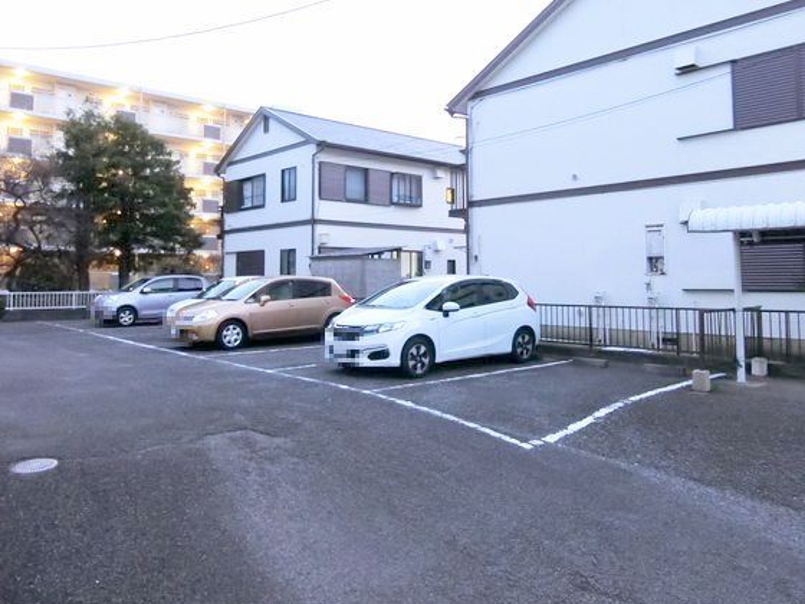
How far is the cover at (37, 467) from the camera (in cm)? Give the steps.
Edge pixels: (10, 470), (58, 463)
Physical span ≈ 38.9 cm
Span in pixels = √((58 − 10)² + (470 − 463)²) = 49 px
Focal length ≈ 630 px
Distance = focal length × physical span ÷ span in pixels = 630 × 38.9 ÷ 49 = 500.1 cm
